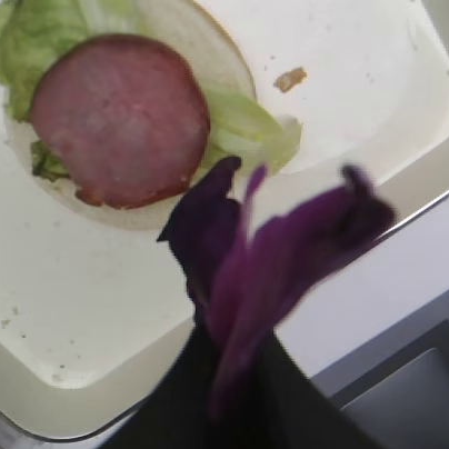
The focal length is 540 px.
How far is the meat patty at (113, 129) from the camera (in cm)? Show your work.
Actual size ≈ 5.4 cm
Endpoints: (63, 162), (194, 77)
Apparent size = sqrt((194 - 63)^2 + (162 - 77)^2) = 156 px
Depth = focal length * actual size / apparent size = 540 * 5.4 / 156 = 18.7 cm
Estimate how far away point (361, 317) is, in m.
0.27
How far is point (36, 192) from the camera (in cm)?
22.5
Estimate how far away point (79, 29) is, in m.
0.19
